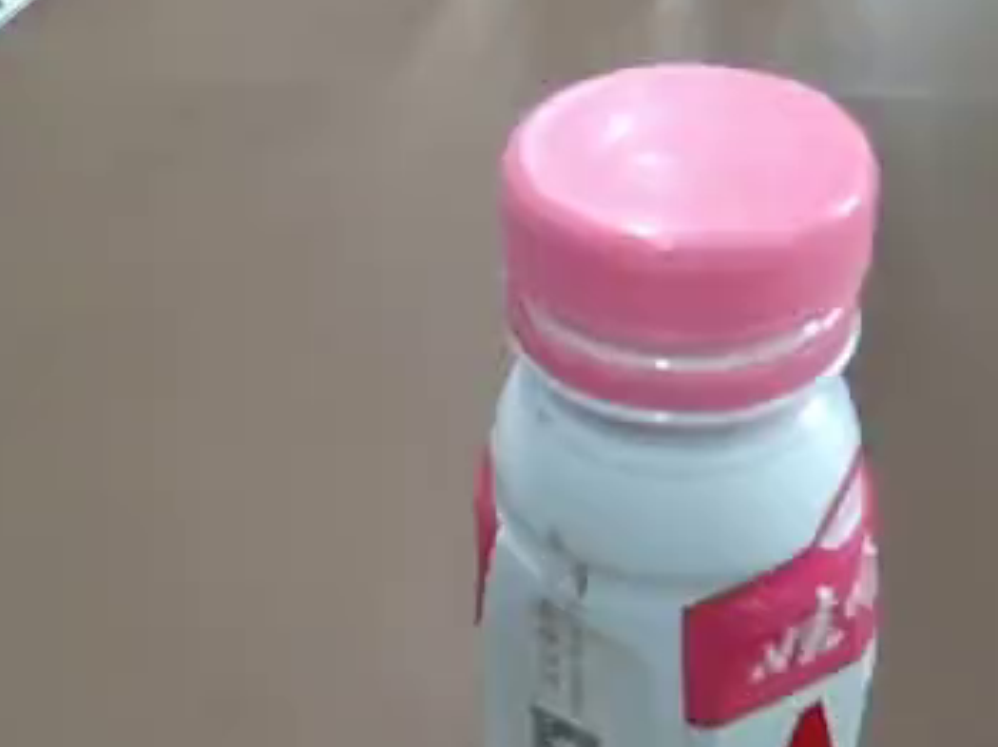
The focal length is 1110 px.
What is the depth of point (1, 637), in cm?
32.5
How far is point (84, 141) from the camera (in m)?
0.546
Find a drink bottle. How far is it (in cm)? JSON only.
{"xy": [682, 648], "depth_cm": 13.1}
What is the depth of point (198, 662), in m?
0.315
